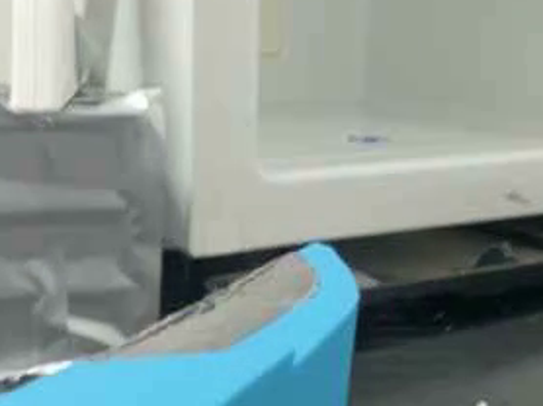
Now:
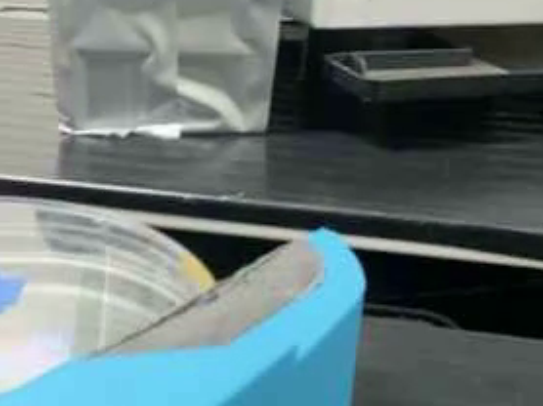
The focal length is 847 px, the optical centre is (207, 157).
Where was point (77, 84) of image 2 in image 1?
out of view
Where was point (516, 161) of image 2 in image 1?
[385, 369]
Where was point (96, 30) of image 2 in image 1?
out of view
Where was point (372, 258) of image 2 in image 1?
out of view
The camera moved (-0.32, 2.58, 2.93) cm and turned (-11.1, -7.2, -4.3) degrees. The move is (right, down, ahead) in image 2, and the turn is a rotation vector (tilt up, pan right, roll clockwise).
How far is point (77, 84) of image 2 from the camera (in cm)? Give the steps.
In image 1: out of view, so can't triangulate
Depth ~ 34.1 cm
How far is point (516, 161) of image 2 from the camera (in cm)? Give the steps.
In image 1: (385, 369)
Lens distortion: small
Corrected for the turn = (385, 369) rotated by (11.1, 7.2, 4.3) degrees = (482, 221)
Shift in y = 221 - 161 = 60 px
Pixels from centre = 221 - 157 = 64 px
Depth = (focal length * move down - pixels from centre * move ahead) / shift = (847 * 2.58 - 64 * 2.93) / 60 = (2185.26 - 187.52) / 60 = 1997.74 / 60 = 33.3 cm
